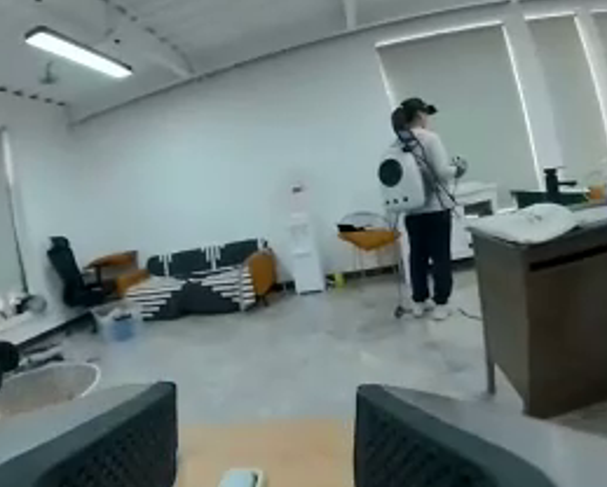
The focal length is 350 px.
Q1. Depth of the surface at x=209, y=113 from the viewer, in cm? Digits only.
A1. 380.0

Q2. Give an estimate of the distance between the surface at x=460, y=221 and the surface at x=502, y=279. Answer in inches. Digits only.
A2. 89.7

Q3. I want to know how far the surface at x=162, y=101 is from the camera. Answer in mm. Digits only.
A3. 3842

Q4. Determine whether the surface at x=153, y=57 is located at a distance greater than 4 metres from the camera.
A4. No

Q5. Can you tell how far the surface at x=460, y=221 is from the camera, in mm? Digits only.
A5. 3257

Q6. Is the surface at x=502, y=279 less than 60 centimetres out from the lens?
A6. No

